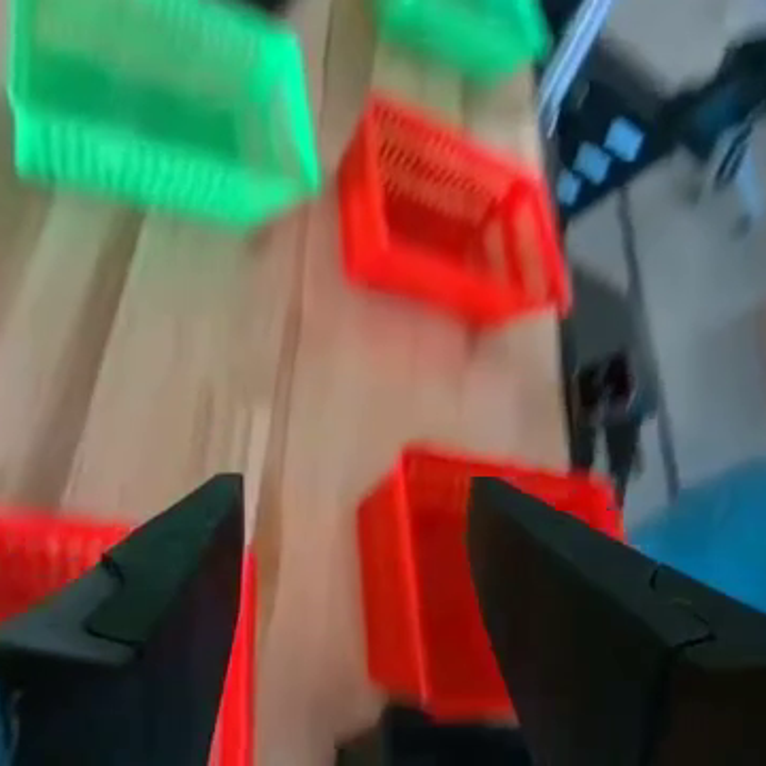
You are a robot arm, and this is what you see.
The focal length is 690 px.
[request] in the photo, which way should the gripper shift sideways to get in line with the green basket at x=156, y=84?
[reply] left
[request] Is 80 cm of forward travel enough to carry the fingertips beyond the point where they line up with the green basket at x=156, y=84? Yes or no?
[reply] yes
